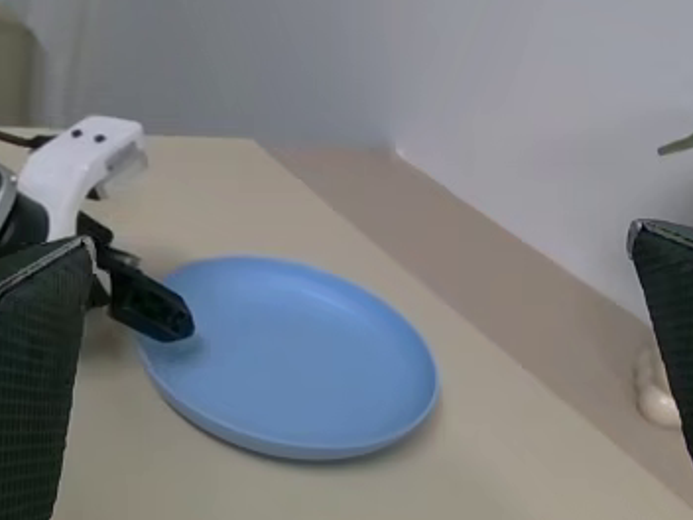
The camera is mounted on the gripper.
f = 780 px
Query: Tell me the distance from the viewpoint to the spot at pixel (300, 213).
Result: 716 mm
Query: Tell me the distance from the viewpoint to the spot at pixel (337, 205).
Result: 760 mm
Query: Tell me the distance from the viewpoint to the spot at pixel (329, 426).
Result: 443 mm
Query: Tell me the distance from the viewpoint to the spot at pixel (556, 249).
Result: 788 mm
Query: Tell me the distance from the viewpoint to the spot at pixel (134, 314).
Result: 421 mm
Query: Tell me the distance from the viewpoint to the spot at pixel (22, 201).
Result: 364 mm
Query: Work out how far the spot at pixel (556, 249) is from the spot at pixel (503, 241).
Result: 52 mm
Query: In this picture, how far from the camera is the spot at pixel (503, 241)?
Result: 801 mm
